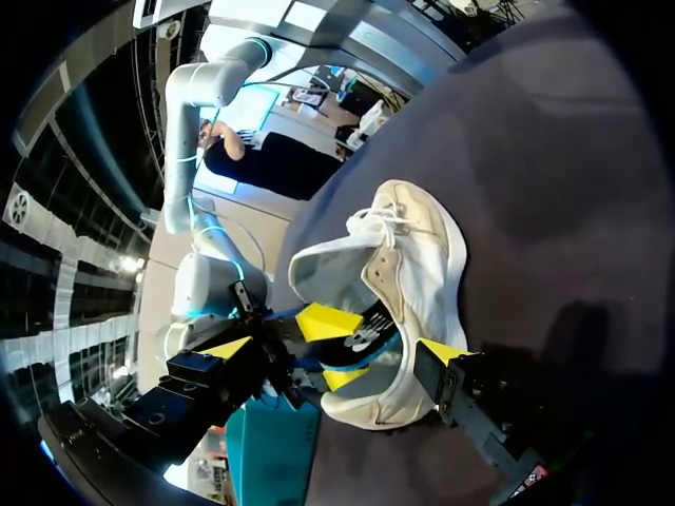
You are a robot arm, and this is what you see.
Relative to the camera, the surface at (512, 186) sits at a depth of 16.6 cm.
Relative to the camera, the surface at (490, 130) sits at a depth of 19.5 cm.
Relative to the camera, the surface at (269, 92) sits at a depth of 157.5 cm.
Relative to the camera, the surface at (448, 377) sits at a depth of 6.5 cm.
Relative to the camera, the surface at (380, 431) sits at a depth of 21.5 cm.
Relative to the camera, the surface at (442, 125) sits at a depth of 28.1 cm.
